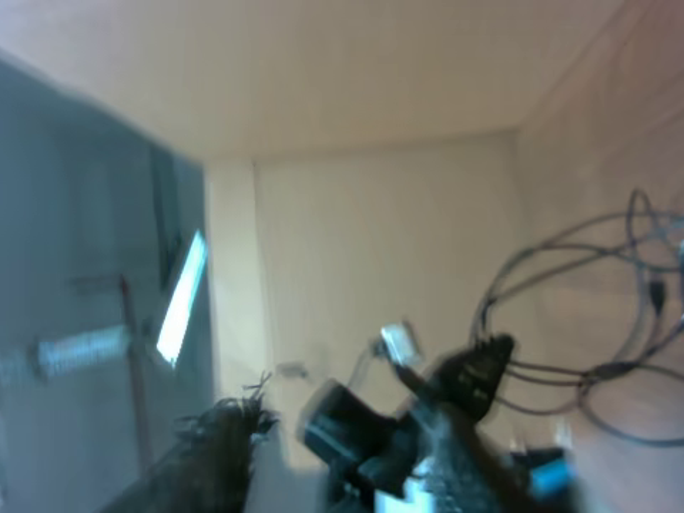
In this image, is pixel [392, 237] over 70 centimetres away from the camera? Yep
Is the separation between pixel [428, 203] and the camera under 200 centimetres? Yep
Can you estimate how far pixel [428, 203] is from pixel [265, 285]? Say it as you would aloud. Forty-five centimetres
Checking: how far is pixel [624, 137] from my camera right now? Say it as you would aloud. Fifty-nine centimetres
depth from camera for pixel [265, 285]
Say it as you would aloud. One hundred thirteen centimetres
